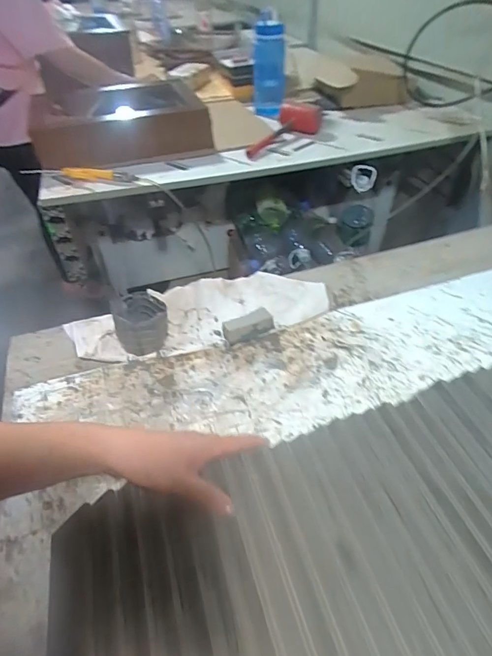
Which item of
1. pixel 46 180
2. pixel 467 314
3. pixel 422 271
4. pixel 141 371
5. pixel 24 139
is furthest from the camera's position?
pixel 24 139

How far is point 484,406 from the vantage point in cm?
41.3

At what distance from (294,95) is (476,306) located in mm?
1213

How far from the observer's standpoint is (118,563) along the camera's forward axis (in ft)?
1.058

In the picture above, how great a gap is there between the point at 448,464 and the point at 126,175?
0.998 m

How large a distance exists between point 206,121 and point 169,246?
608mm

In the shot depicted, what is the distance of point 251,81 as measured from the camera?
1.467 m

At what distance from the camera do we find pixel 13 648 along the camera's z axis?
1.061ft

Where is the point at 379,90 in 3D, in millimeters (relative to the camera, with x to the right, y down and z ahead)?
(450, -805, 1314)

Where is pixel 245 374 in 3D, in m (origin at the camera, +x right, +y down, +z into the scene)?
(-0.001, 0.063, 0.519)

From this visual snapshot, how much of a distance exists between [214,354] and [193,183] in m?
0.683

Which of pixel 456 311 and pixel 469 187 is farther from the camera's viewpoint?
pixel 469 187

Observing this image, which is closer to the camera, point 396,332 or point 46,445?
point 46,445

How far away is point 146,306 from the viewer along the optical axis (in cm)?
54.5

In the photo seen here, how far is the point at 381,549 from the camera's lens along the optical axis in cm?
32.3

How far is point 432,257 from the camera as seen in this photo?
69.7 centimetres

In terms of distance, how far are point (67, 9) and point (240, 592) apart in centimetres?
268.5

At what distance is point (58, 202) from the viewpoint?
101.5cm

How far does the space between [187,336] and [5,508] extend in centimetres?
28.7

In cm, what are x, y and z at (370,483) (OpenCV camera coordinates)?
(11.4, 14.3, 35.7)

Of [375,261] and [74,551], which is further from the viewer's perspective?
[375,261]

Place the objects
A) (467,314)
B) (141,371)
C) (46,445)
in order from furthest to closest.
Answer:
1. (467,314)
2. (141,371)
3. (46,445)

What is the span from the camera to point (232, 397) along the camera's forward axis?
494 mm
